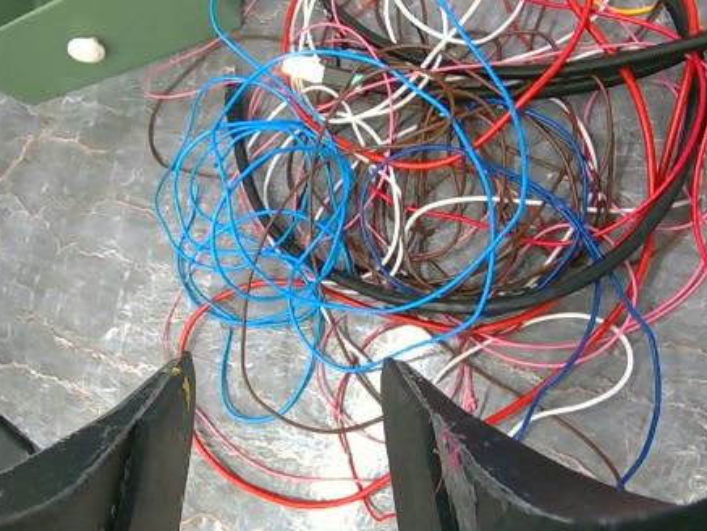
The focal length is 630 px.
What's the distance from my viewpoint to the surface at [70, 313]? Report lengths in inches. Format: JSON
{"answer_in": 14.9}
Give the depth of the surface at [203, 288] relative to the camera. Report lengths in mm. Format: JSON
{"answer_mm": 344}
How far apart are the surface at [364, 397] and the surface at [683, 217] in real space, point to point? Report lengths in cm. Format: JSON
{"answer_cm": 15.2}
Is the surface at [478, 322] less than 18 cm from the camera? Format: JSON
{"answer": false}
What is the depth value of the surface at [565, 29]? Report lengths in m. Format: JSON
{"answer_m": 0.292}
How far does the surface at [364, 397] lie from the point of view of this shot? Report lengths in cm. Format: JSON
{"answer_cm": 29.5}
